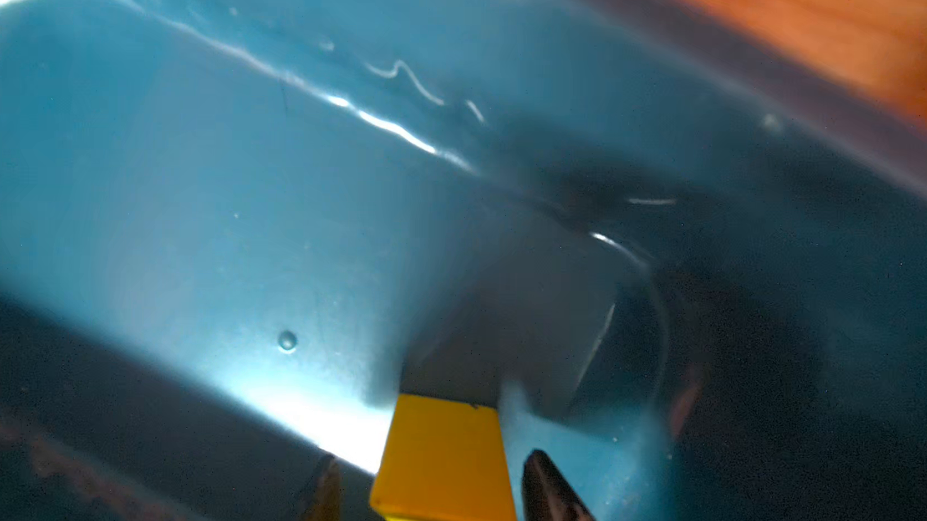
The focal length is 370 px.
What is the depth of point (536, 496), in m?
0.087
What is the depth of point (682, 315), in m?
0.102
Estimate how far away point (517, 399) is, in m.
0.110
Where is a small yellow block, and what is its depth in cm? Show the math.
Position in the image: (440, 486)
Edges: (383, 454), (508, 476)
Size in pixels = √((508 - 383)² + (476 - 454)²) = 127 px
Physical size ≈ 3.2 cm
Distance from the camera = focal length · physical size / size in pixels = 370 · 3.2 / 127 = 9.3 cm
